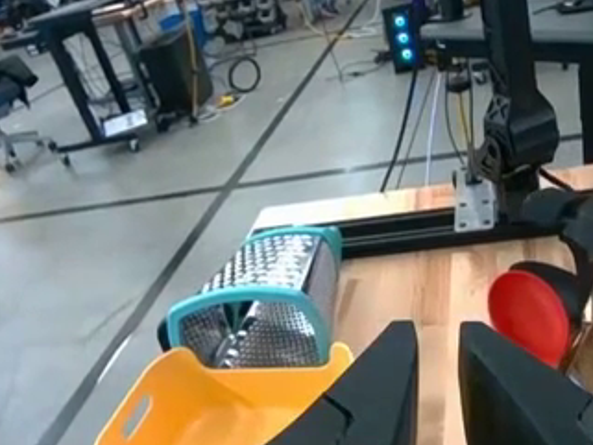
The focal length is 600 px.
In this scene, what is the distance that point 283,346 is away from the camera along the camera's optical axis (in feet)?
2.092

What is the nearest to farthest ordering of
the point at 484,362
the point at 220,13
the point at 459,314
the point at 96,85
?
the point at 484,362, the point at 459,314, the point at 96,85, the point at 220,13

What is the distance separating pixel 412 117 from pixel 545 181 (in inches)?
112.23

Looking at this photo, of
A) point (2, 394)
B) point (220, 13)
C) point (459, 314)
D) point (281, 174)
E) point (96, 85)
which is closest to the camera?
point (459, 314)

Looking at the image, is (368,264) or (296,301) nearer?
(296,301)

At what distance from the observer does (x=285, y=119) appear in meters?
4.149

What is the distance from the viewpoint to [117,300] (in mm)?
2695

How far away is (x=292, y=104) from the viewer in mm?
4402

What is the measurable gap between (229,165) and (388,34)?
154.1 cm

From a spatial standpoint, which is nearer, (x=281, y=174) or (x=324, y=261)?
(x=324, y=261)

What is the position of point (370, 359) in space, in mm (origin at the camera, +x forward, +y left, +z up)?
(86, -11, -20)

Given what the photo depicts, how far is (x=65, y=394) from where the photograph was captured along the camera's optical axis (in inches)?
87.83

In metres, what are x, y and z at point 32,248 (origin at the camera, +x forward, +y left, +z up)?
(3.440, 1.398, -0.144)

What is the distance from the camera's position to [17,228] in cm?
374.0

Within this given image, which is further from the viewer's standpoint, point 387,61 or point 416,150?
point 387,61

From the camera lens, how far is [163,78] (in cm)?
458.8

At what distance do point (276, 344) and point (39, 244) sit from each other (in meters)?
3.100

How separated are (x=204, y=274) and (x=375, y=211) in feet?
6.240

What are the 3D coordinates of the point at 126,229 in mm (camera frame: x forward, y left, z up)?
(3297, 872, -43)

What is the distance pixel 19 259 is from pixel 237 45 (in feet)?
10.365

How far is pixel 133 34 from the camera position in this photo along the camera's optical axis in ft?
14.368

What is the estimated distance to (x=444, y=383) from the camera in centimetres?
55.2

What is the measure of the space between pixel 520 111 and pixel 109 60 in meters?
4.167
